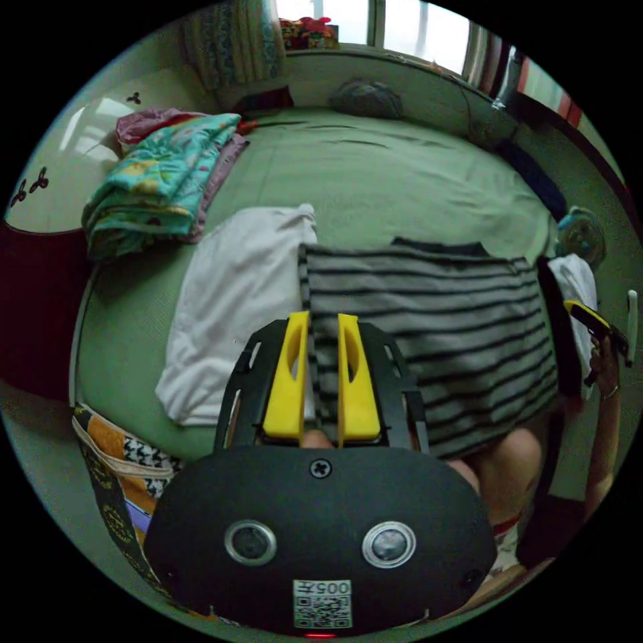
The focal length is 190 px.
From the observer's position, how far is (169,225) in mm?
329

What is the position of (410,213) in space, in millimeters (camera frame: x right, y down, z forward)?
(224, -295, 409)

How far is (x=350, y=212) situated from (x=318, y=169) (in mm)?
258

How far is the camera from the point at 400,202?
42.3 centimetres

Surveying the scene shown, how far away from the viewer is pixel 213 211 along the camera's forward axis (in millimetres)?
439

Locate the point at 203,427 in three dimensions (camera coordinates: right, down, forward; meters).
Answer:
(-0.226, 0.187, 0.279)

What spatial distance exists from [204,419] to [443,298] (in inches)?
20.16

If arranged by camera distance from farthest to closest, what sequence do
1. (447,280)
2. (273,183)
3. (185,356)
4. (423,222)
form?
(273,183) > (423,222) > (447,280) > (185,356)

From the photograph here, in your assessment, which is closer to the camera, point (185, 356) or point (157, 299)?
point (185, 356)

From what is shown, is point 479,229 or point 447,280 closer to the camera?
point 447,280

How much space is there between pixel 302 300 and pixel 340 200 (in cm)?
31.0

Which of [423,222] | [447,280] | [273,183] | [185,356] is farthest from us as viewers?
[273,183]

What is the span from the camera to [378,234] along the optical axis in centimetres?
38.1

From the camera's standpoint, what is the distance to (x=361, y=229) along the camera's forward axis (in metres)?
0.386

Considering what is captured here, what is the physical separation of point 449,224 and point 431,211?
62 millimetres

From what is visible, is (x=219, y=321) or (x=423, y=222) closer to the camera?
(x=219, y=321)

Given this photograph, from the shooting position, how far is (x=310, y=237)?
0.355 metres

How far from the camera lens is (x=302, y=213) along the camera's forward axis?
0.373m

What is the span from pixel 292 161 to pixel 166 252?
51.5 centimetres

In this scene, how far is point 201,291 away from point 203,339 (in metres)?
0.097

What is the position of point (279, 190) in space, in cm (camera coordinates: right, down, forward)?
(-12.9, -39.4, 45.1)

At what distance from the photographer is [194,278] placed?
1.093 feet

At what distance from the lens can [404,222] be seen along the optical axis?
15.68 inches
